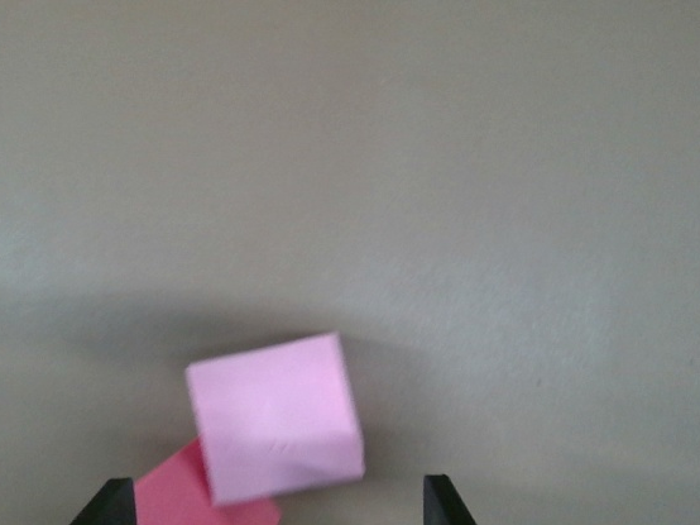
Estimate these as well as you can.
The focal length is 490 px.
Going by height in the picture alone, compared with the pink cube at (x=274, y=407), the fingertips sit lower.
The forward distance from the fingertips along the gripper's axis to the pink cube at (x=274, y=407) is 1.8 in.
